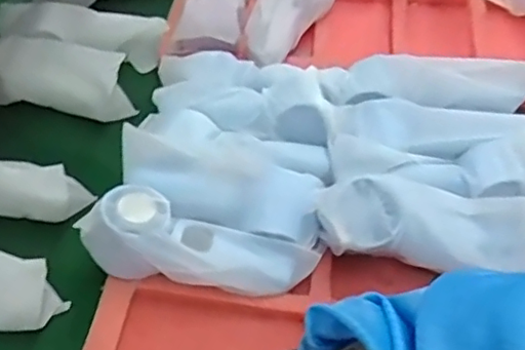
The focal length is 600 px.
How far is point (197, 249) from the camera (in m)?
0.430
